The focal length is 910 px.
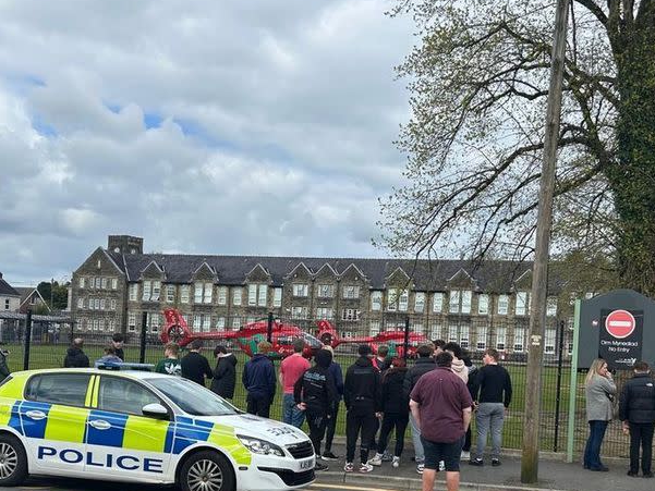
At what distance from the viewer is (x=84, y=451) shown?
10983 mm

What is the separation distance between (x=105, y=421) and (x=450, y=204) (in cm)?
1325

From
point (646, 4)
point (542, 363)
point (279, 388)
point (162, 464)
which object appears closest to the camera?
point (162, 464)

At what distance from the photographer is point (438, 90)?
857 inches

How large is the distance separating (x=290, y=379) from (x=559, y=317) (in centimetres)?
1443

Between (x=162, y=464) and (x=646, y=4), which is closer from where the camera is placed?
(x=162, y=464)

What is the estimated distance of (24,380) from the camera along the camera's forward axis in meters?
11.7

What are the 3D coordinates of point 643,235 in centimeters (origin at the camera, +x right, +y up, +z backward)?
(679, 21, -1947)

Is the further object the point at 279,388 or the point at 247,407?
the point at 279,388

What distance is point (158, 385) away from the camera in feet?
36.8

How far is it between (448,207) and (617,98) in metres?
4.75

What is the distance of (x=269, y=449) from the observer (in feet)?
34.5

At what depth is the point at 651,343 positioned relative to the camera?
14499mm

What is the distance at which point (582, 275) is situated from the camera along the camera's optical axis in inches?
899

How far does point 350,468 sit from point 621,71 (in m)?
11.5

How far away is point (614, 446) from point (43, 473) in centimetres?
984

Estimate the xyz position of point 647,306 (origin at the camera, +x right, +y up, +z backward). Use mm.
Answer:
(5136, -978, -14518)

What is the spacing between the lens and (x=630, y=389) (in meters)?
13.5

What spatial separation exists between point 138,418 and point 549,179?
651 cm

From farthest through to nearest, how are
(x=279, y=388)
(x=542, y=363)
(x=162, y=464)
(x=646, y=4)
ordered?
1. (x=279, y=388)
2. (x=646, y=4)
3. (x=542, y=363)
4. (x=162, y=464)

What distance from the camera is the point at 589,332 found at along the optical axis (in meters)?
14.8

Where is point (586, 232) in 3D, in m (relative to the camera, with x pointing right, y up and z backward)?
(5.94, 0.30, -20.79)
